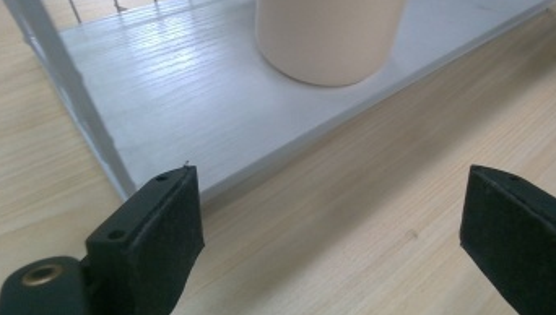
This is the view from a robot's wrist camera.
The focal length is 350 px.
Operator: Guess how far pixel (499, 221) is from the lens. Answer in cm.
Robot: About 7.9 cm.
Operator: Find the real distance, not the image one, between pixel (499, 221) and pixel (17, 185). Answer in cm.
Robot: Around 20.1 cm.
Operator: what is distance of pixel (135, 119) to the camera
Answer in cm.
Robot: Close to 18.5 cm.
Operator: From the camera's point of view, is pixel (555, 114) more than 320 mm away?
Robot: No.
